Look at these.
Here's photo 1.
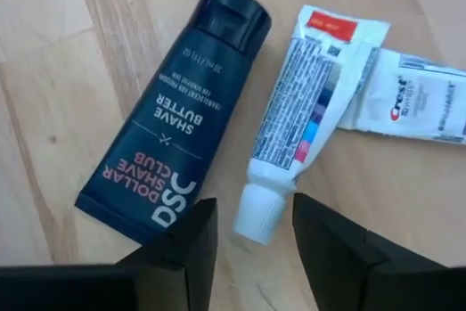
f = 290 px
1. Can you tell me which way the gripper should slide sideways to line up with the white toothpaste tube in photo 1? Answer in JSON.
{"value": "right"}
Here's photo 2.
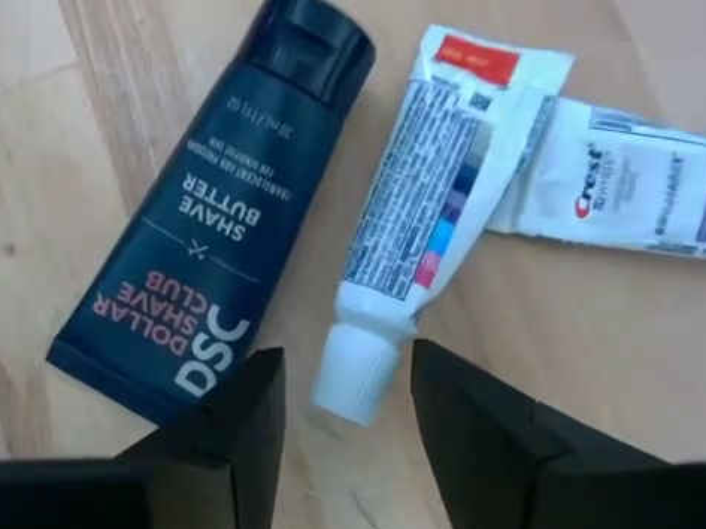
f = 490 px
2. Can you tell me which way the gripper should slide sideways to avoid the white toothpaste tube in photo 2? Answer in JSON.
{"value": "left"}
